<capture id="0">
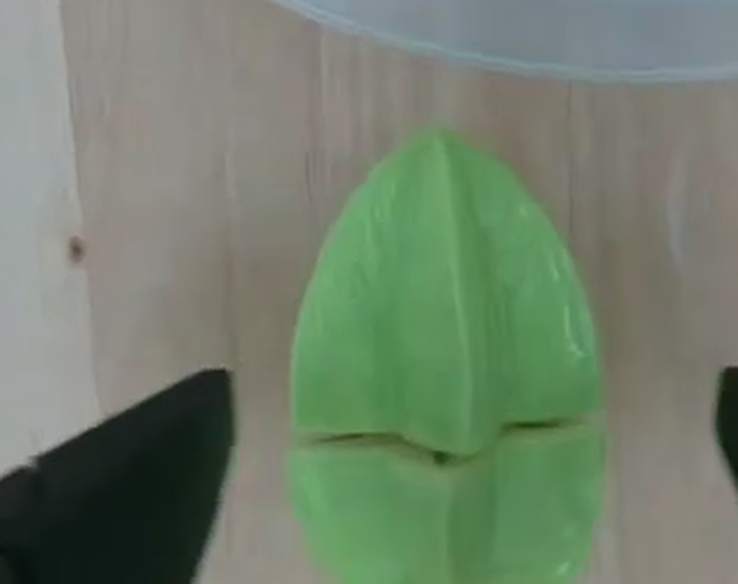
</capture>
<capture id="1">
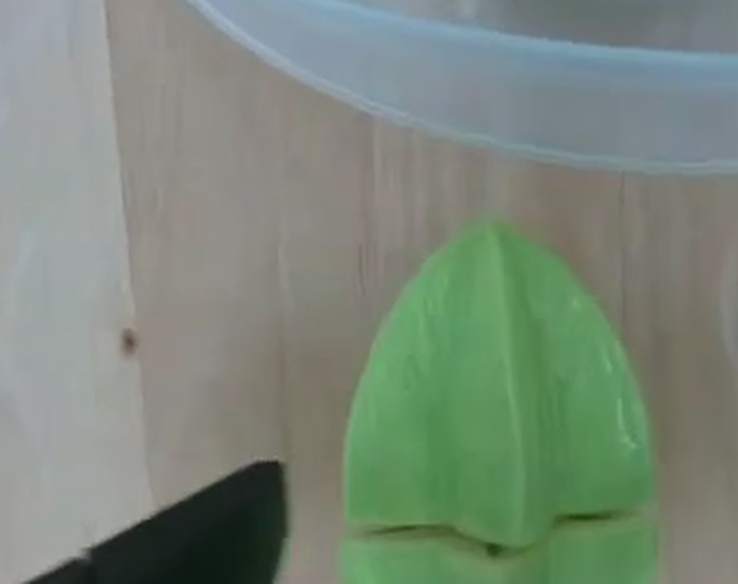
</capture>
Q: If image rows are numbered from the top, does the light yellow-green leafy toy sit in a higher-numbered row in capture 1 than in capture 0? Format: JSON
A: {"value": "yes"}
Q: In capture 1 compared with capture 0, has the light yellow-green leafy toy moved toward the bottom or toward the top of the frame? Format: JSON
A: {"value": "toward the bottom"}
